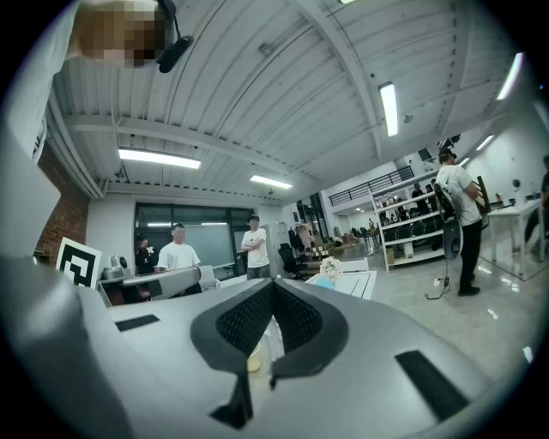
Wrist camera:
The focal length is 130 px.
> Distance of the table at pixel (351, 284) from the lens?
821 mm
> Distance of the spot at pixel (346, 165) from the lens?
3216 mm
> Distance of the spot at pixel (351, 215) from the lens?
5745 mm
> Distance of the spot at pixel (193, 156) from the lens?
1931 mm
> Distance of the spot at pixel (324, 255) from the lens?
4372 mm
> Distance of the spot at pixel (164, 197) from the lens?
2446 mm
